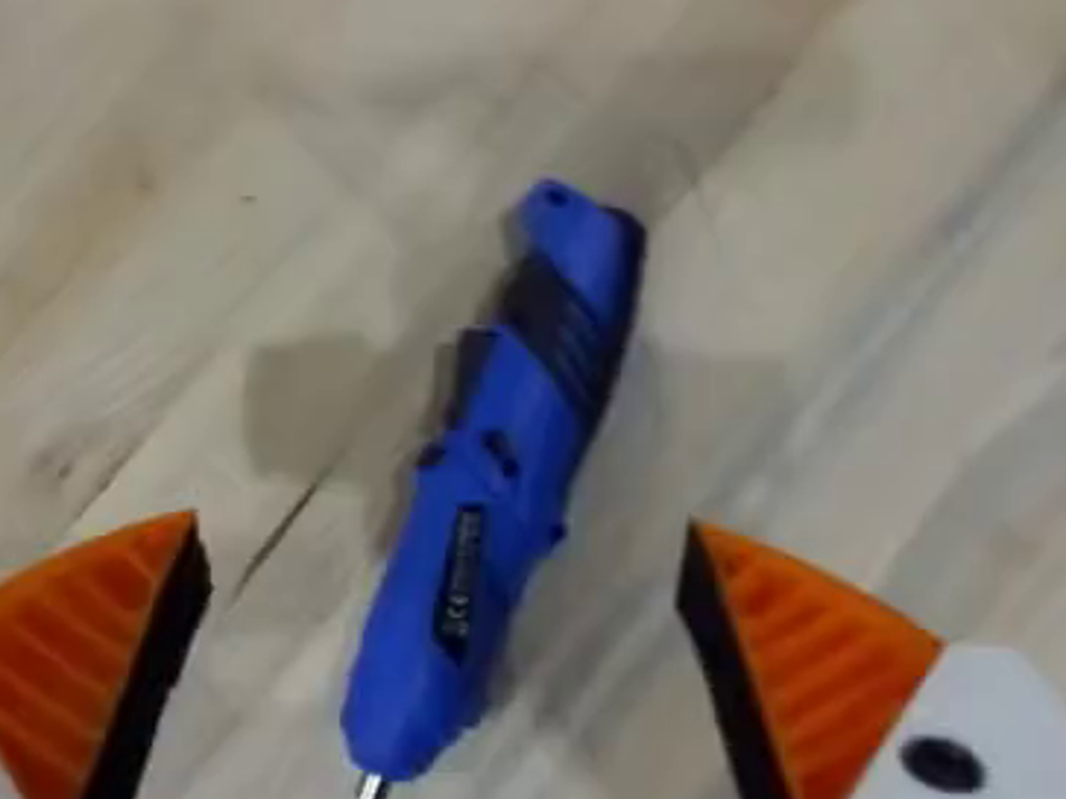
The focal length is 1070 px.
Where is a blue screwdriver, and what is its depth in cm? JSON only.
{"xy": [537, 361], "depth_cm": 35.3}
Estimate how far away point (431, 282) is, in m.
0.389
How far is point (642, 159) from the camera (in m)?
0.386
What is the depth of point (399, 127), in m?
0.385
